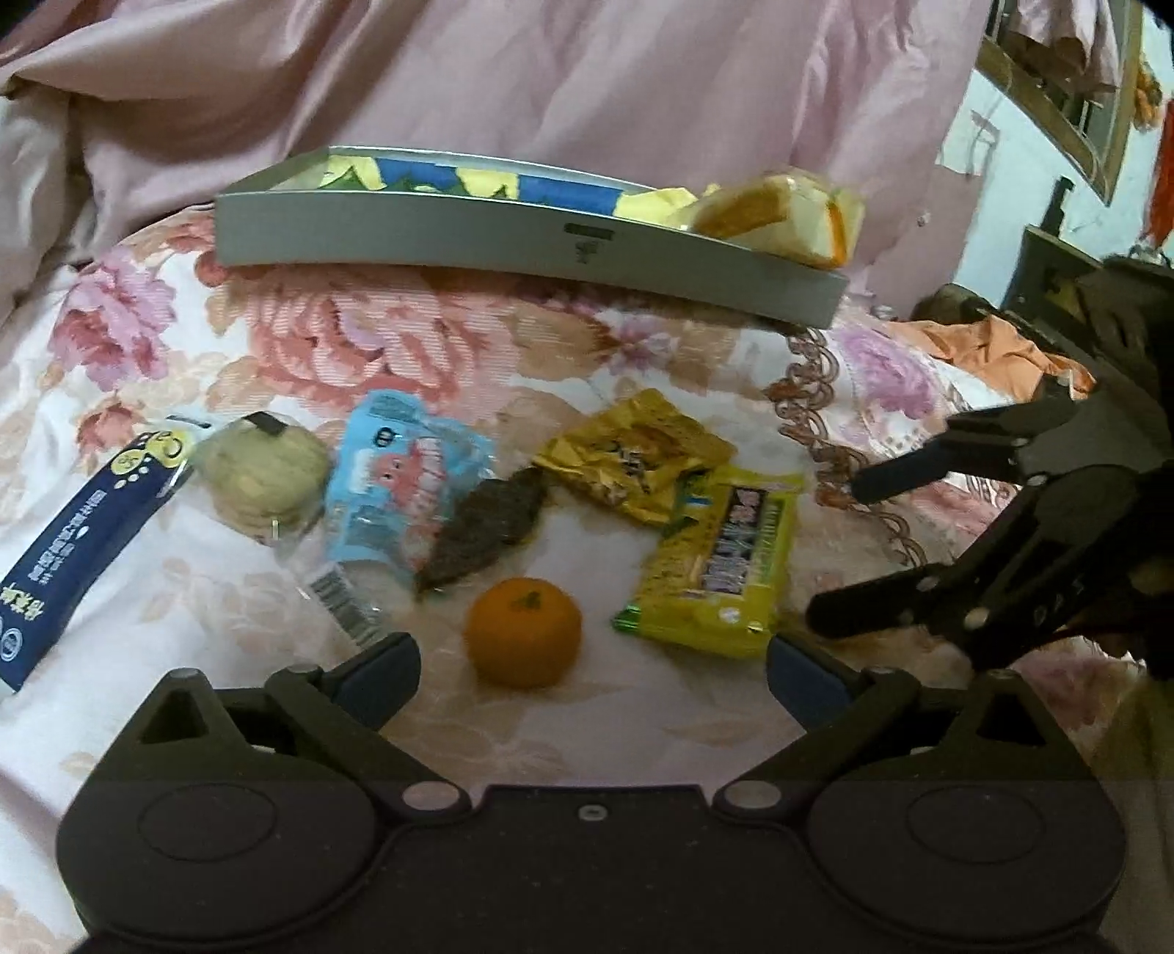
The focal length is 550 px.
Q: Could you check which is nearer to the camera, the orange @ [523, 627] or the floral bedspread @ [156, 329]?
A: It's the orange.
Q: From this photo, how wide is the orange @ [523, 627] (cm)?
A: Probably around 3.6 cm.
